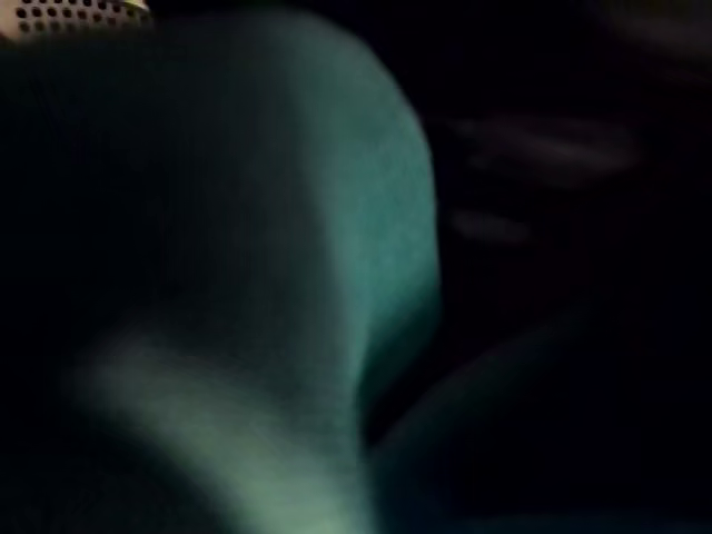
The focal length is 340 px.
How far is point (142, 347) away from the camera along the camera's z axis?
0.060 meters

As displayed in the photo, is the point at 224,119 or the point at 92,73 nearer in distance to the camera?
the point at 92,73

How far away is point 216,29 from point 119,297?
0.056 m

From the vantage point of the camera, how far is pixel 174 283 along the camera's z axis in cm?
6.6

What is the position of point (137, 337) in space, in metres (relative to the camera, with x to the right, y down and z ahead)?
(-0.041, 0.011, 0.061)

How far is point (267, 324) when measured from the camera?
0.067 m

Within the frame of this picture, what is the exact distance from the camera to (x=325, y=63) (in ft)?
0.262

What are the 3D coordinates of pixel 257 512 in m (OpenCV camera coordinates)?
(-0.017, 0.037, 0.053)

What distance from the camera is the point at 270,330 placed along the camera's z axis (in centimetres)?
6.7

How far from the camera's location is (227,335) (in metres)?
0.065

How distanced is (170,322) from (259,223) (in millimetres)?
28

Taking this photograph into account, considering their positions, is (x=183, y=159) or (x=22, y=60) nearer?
(x=22, y=60)

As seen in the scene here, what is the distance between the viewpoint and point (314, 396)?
2.58 inches

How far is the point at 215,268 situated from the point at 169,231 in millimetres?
12

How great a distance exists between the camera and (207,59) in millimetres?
72

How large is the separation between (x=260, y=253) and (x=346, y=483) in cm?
4.9
